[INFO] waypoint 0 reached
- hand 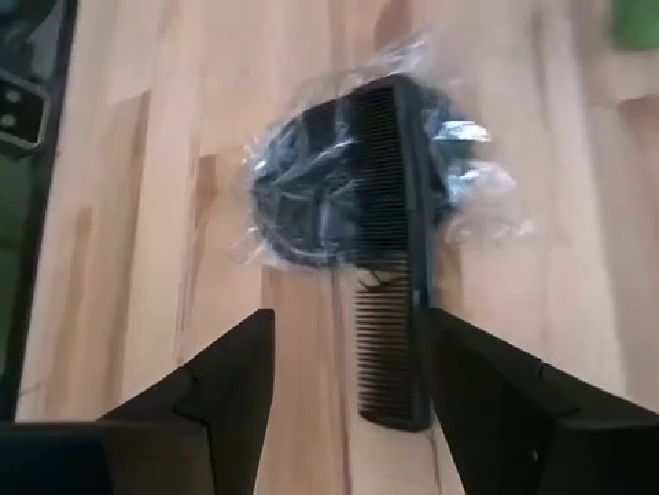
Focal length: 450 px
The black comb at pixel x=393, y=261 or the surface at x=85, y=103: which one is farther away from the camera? The surface at x=85, y=103.
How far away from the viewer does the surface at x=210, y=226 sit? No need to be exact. 23 cm.
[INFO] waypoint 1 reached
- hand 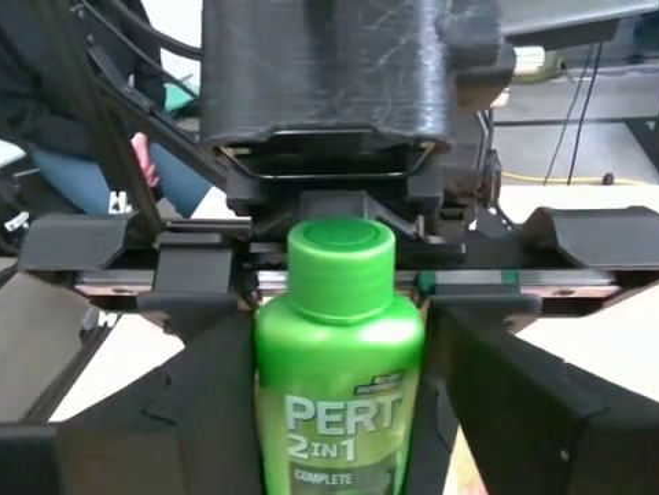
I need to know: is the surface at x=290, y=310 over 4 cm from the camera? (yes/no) Yes.
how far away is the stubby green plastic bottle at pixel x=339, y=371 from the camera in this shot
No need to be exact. 8 cm.
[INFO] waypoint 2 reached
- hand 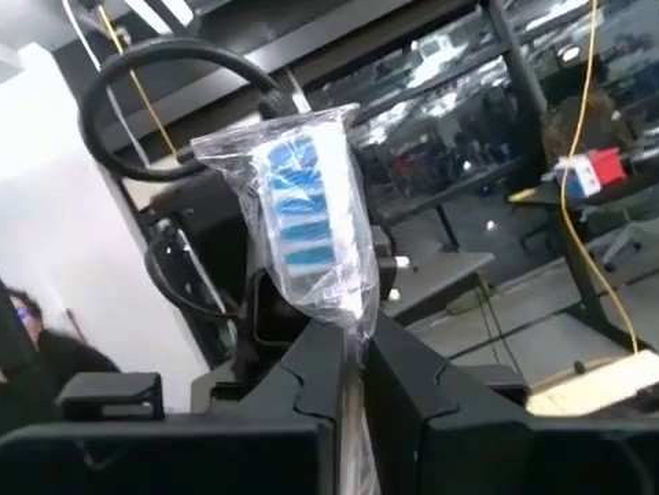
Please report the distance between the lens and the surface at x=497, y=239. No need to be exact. 357 cm.
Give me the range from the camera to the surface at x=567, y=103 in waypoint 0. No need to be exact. 16 cm.
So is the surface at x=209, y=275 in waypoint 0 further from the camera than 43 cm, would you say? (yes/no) No.
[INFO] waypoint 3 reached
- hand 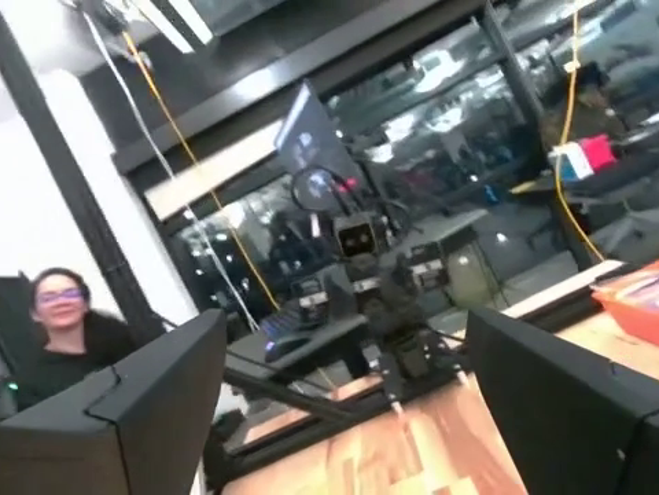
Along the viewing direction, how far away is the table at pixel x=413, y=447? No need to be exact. 56 cm.
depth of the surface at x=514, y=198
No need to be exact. 367 cm.
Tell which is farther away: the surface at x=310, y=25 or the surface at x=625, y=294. The surface at x=310, y=25.
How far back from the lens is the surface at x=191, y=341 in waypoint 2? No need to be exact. 359 cm.
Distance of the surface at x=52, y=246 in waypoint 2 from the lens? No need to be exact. 330 cm.
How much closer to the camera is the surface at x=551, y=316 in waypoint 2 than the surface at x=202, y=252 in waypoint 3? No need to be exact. 102 cm.
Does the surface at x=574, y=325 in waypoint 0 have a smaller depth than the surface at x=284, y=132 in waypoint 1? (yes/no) No.
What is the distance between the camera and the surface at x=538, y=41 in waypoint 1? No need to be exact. 78 cm.
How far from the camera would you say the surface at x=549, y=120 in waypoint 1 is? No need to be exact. 263 cm.
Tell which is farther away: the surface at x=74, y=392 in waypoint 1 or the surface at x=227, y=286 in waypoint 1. The surface at x=74, y=392 in waypoint 1.
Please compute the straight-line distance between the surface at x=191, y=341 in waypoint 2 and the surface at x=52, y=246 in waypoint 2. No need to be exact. 129 cm.
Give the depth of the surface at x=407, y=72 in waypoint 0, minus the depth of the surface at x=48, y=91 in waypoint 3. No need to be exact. -339 cm.
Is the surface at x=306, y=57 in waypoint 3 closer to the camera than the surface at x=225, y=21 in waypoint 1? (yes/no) No.
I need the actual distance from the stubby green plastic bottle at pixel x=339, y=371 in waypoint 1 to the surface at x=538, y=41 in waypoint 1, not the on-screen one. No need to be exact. 86 cm.
